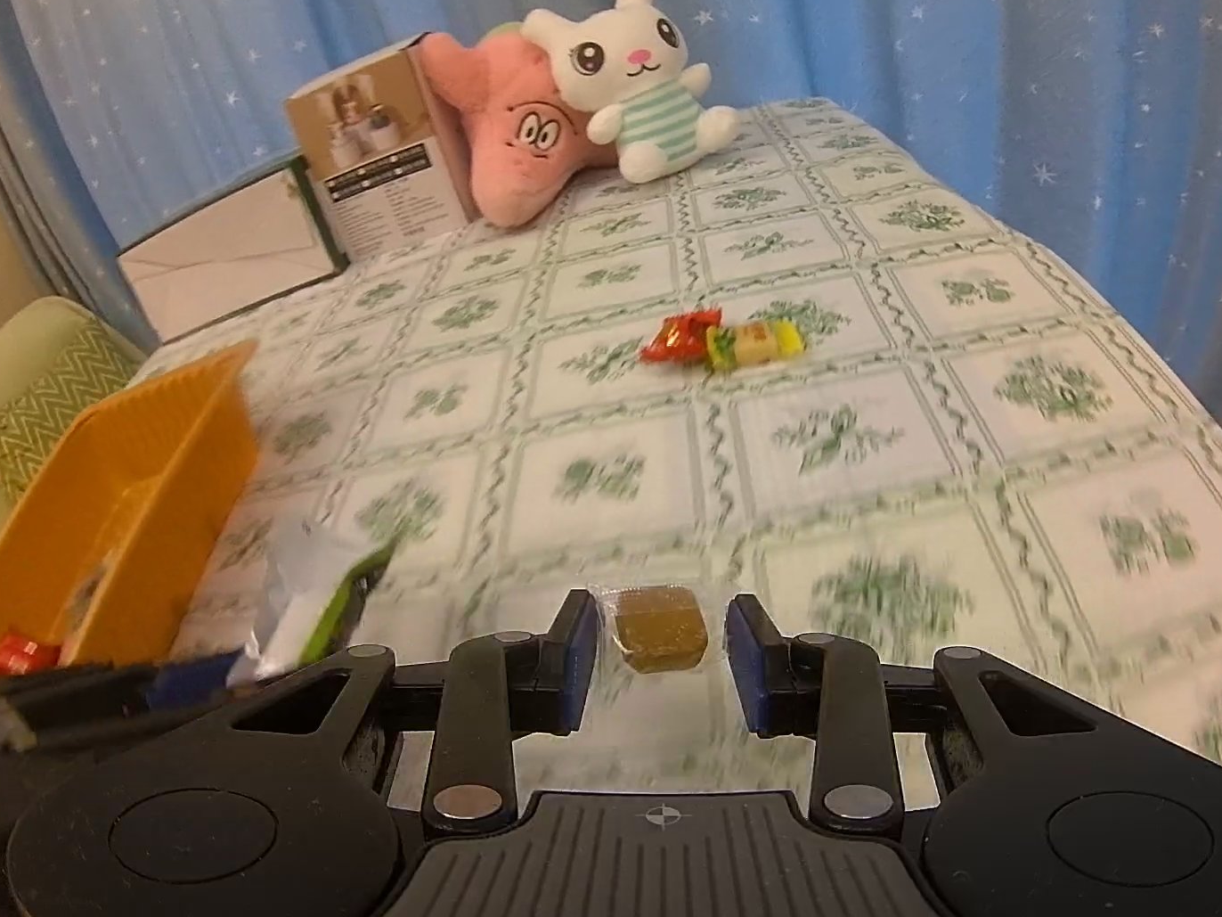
Query: With the gripper opened to 5 centimetres, will the brown candy fit between the fingers? Yes or no?
Result: yes
Query: In this image, which is closer: the brown candy or the white bunny plush located at (616, 64)?
Result: the brown candy
